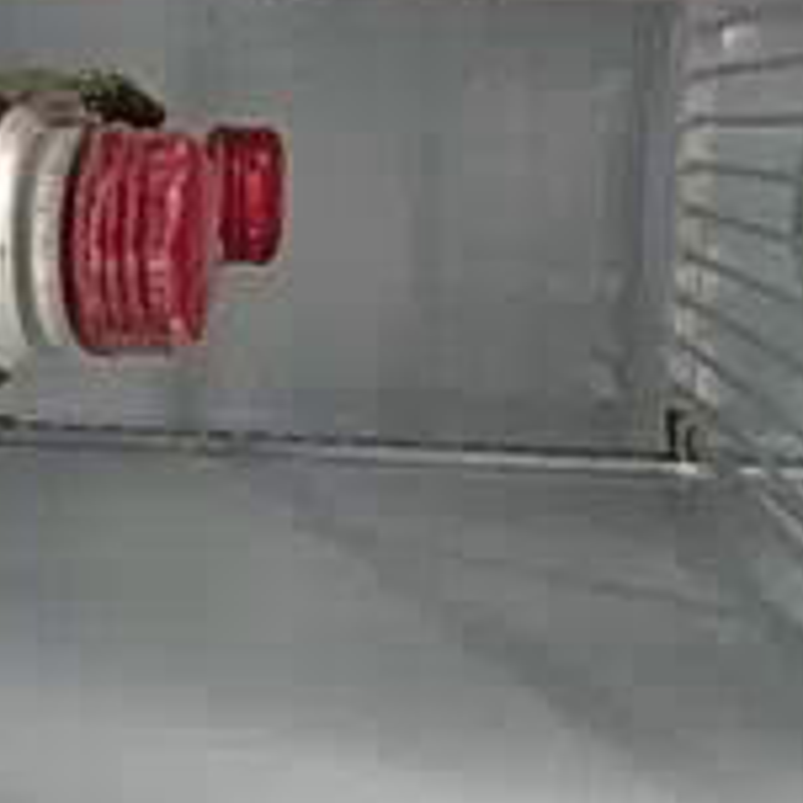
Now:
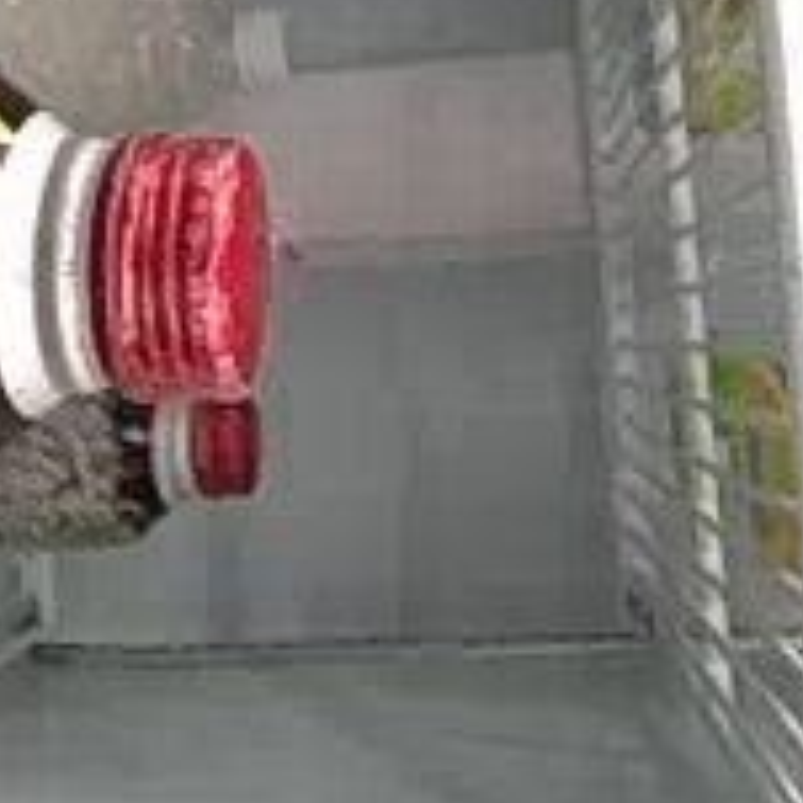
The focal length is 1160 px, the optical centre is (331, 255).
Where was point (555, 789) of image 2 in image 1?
[637, 654]
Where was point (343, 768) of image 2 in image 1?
[361, 605]
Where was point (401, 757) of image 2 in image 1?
[430, 594]
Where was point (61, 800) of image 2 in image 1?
[2, 628]
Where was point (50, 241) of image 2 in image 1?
moved
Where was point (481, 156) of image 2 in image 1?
out of view
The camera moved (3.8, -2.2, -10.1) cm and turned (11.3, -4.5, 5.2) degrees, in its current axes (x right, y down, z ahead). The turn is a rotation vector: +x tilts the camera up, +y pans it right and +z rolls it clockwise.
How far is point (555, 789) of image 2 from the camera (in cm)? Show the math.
Same point in image 1: (637, 654)
Lens distortion: small
Without the rotation = (637, 654) rotated by (-11.3, 4.5, -5.2) degrees = (822, 909)
Parallax in x = 822 − 555 = 267 px
Pixels from centre = 822 − 331 = 491 px
Depth = (focal length × move right − pixels from centre × move ahead) ÷ parallax = (1160 × 3.8 − 491 × (-10.1)) ÷ 267 = (4408 − (-4959.1)) ÷ 267 = 9367.1 ÷ 267 = 35.1 cm
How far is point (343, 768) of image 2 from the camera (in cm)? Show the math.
Same point in image 1: (361, 605)
Lens distortion: small
Without the rotation = (361, 605) rotated by (-11.3, 4.5, -5.2) degrees = (505, 868)
Parallax in x = 505 − 343 = 162 px
Pixels from centre = 505 − 331 = 174 px
Depth = (focal length × move right − pixels from centre × move ahead) ÷ parallax = (1160 × 3.8 − 174 × (-10.1)) ÷ 162 = (4408 − (-1757.4)) ÷ 162 = 6165.4 ÷ 162 = 38.1 cm
